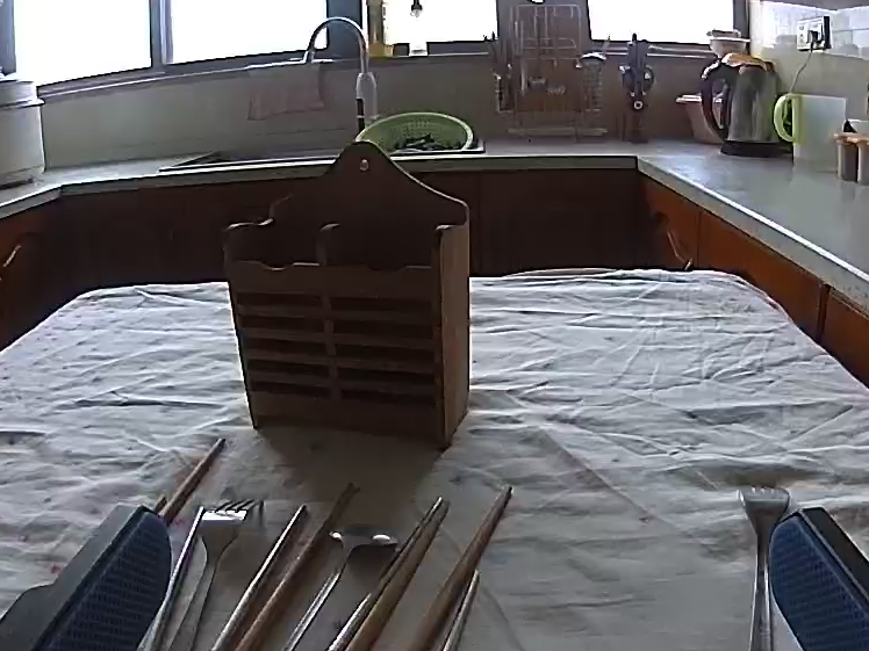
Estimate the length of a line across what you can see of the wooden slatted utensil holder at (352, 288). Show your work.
True size ≈ 19.1 cm
Opposite edges: (345, 427), (348, 145)
Apparent size = √((348 − 345)² + (427 − 145)²) = 282 px
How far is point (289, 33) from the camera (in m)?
2.241
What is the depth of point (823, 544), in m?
0.091
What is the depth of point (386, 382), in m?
0.449
